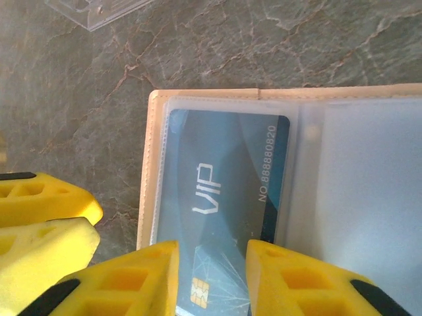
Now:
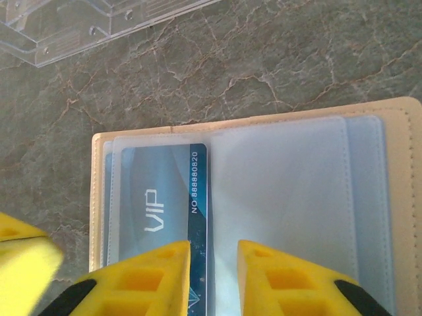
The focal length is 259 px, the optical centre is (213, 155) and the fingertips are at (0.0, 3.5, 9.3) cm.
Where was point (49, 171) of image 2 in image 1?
[104, 150]
